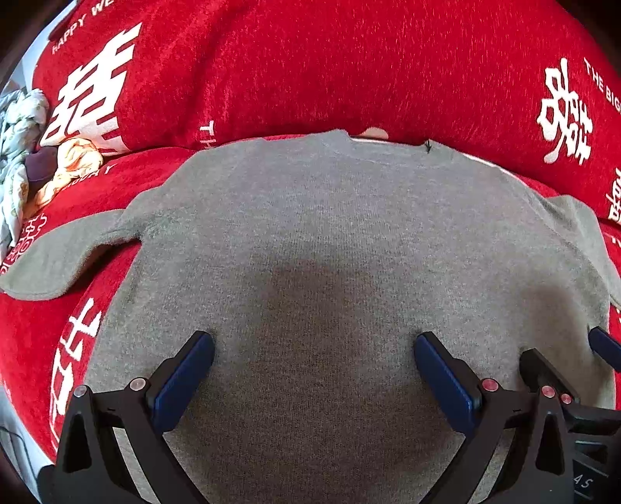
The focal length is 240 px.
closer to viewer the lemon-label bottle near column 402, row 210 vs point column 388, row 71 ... no lemon-label bottle in this image
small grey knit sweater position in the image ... column 330, row 232
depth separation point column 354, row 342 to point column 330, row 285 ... 2.1 cm
